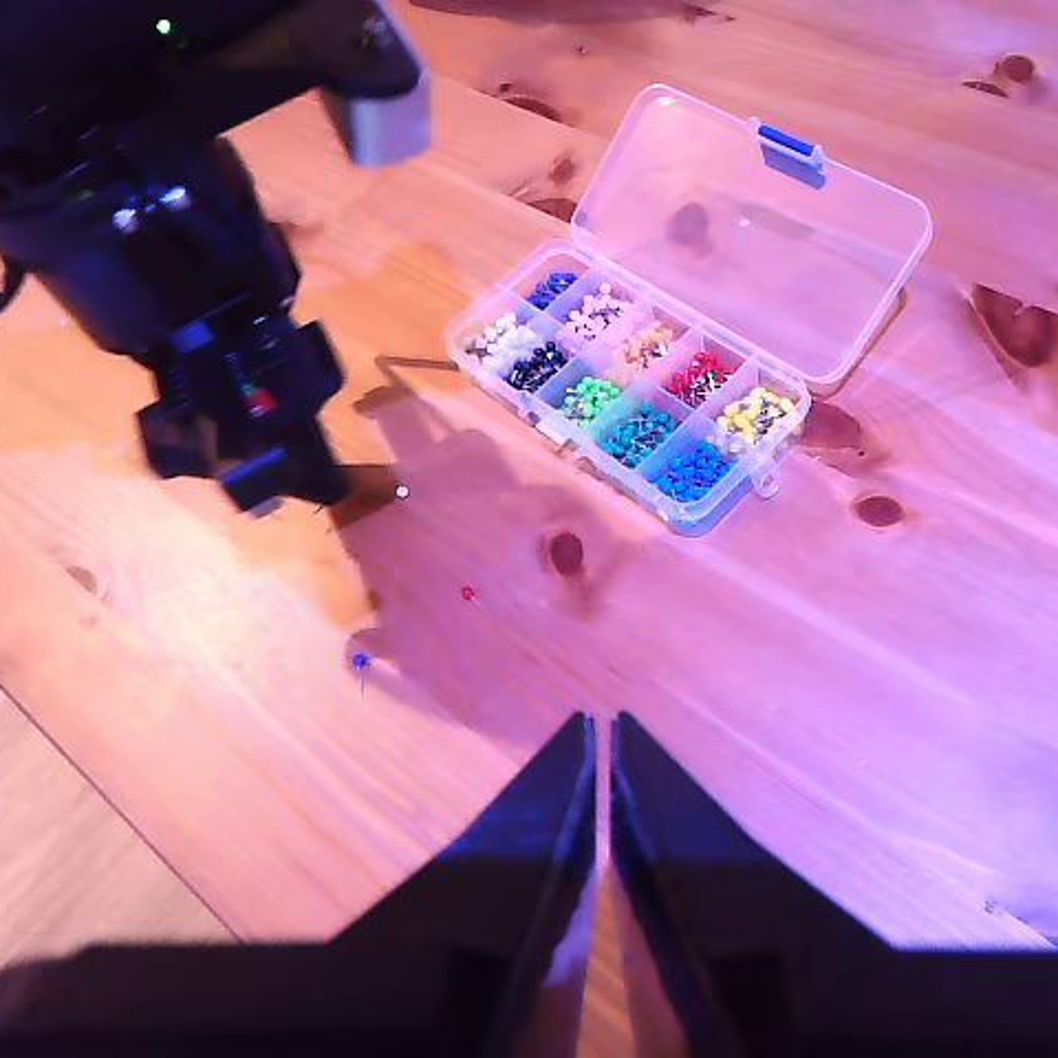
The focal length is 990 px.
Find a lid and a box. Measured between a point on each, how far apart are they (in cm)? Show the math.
Lid: at (726, 210), depth ≈ 39.8 cm
Box: at (770, 254), depth ≈ 38.1 cm
Offset across the image ≈ 2.7 cm
Depth offset = 39.8 - 38.1 = 1.7 cm
Straight-line distance = √(offset across the image² + depth offset²) = √(2.7² + 1.7²) = 3.2 cm
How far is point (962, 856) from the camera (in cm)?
26.3
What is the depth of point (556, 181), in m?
0.43
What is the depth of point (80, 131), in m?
0.22
